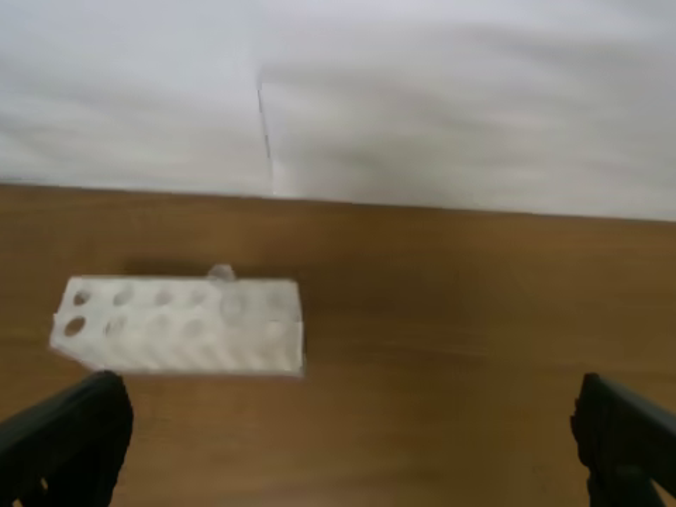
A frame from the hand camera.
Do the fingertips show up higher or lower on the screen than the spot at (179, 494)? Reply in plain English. The fingertips are higher in the shot.
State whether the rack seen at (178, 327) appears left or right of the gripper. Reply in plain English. To reach the rack, the hand has to go left.
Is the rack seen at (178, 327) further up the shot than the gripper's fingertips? Yes.
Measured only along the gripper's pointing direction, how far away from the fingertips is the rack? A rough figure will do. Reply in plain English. Looking down the gripper's axis, the fingertips are behind the rack by 0.21 metres.
